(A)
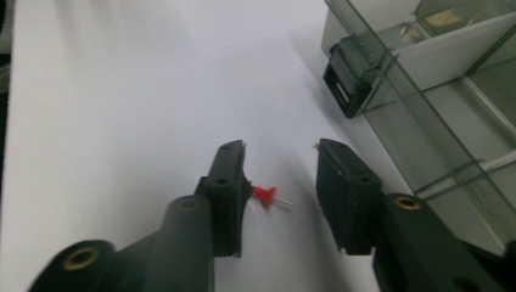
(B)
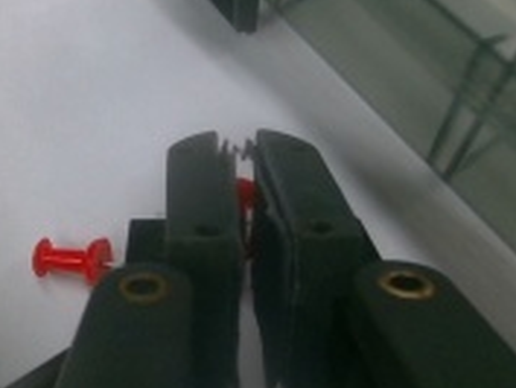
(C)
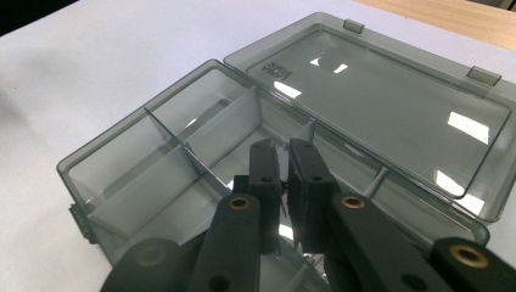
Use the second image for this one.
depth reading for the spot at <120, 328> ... 6.2 centimeters
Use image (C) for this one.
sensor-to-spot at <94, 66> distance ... 28.5 centimeters
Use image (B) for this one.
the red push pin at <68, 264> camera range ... 11.3 centimeters
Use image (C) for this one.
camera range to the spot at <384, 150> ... 18.4 centimeters
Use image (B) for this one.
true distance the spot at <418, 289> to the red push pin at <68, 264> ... 6.6 centimeters
